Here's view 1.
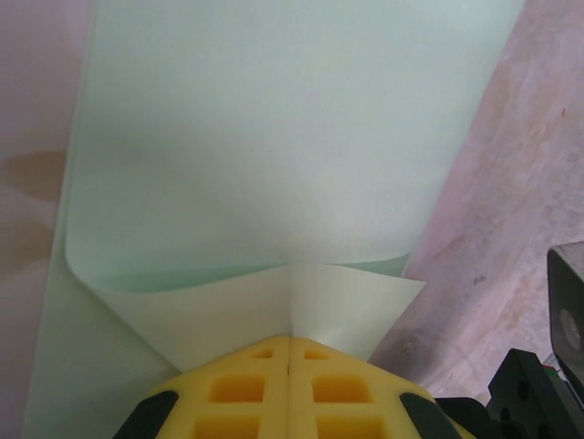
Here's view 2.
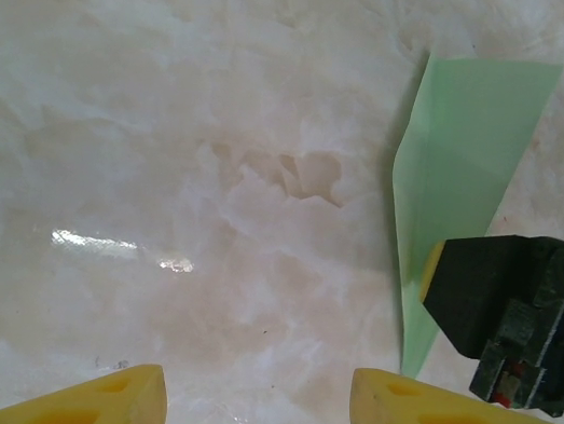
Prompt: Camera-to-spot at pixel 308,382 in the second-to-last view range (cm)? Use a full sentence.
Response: The camera is separated from the spot at pixel 308,382 in the second-to-last view by 6.8 cm.

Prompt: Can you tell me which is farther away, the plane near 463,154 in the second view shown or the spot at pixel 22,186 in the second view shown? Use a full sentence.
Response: Comparing the plane near 463,154 in the second view shown with the spot at pixel 22,186 in the second view shown, the object at greater depth is the plane near 463,154 in the second view shown.

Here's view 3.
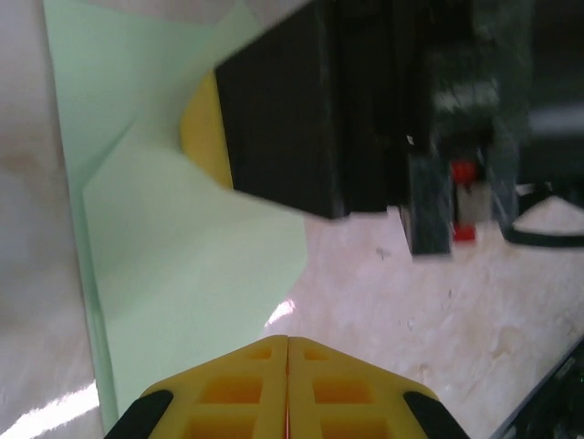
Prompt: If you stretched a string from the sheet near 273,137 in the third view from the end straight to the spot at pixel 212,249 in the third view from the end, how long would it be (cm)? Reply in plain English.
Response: Straight-line distance, the sheet near 273,137 in the third view from the end to the spot at pixel 212,249 in the third view from the end: 2.5 cm.

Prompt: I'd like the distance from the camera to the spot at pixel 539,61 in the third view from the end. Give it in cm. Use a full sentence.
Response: The spot at pixel 539,61 in the third view from the end is at a depth of 12.5 cm.

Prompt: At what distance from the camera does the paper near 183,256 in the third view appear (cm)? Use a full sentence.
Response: The camera sees the paper near 183,256 in the third view at a depth of 14.1 cm.

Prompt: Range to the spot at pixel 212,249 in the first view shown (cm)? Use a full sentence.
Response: Measured from the camera, the spot at pixel 212,249 in the first view shown is 7.1 cm away.

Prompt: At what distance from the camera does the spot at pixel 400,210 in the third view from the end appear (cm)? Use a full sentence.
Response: The distance between the lens and the spot at pixel 400,210 in the third view from the end is 10.5 cm.

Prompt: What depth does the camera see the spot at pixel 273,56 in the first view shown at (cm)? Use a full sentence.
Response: From where the picture was taken, the spot at pixel 273,56 in the first view shown is about 6.2 cm away.

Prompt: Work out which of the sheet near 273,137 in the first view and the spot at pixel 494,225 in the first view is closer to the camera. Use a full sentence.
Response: Comparing the sheet near 273,137 in the first view with the spot at pixel 494,225 in the first view, the nearer to the camera is the sheet near 273,137 in the first view.

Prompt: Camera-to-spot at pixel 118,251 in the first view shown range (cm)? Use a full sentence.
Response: The estimated depth of the spot at pixel 118,251 in the first view shown from the camera is 6.0 cm.

